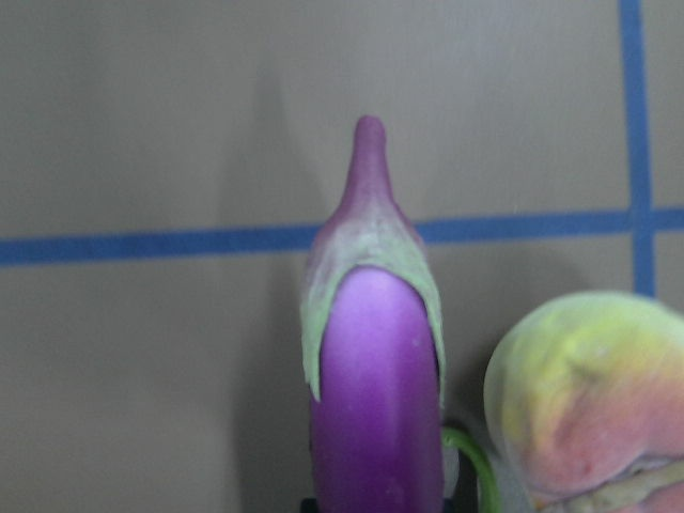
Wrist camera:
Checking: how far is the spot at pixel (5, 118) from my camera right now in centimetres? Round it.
approx. 18 cm
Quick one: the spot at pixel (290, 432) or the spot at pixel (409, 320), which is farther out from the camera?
the spot at pixel (290, 432)
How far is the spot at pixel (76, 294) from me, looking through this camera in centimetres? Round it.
approx. 19 cm
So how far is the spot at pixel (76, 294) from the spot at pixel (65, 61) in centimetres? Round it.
approx. 9 cm
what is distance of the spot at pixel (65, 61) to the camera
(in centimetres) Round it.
approx. 18 cm
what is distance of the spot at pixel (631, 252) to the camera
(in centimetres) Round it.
approx. 20 cm
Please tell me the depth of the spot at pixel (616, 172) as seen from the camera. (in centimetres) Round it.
approx. 20 cm
